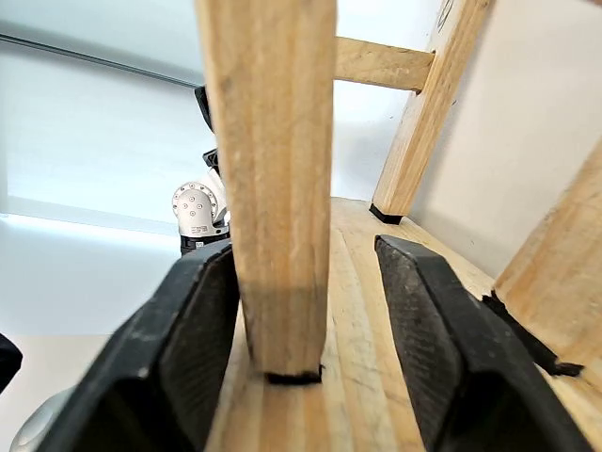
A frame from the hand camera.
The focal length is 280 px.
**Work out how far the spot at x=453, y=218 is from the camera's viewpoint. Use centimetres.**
21.5 cm

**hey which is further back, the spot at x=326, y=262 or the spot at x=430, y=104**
the spot at x=430, y=104

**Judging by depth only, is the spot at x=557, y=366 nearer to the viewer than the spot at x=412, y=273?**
no

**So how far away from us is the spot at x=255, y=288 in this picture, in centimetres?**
6.9 cm

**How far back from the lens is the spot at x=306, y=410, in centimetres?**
7.7 cm

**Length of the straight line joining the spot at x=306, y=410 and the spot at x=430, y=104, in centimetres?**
23.7 cm

